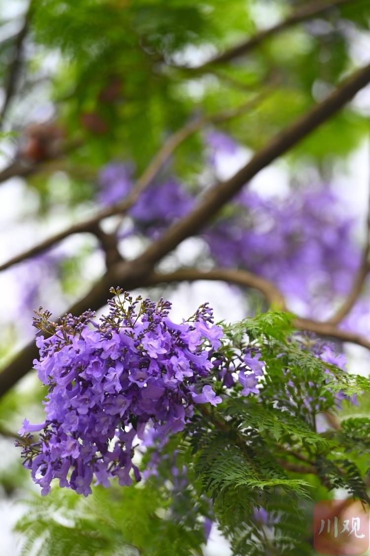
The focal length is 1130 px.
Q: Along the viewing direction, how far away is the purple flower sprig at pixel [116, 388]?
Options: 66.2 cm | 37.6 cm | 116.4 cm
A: 116.4 cm
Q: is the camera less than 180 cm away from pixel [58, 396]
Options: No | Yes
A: Yes
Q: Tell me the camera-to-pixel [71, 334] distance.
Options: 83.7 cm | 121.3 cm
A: 121.3 cm
